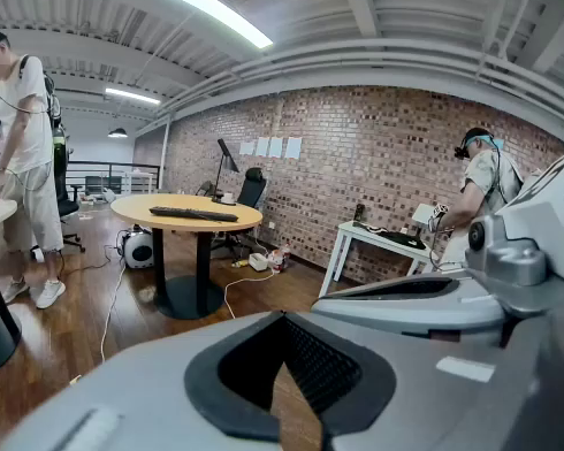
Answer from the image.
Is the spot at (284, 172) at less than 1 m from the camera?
Nope.
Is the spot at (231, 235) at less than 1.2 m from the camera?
Nope.
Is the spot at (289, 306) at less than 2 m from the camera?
Yep.
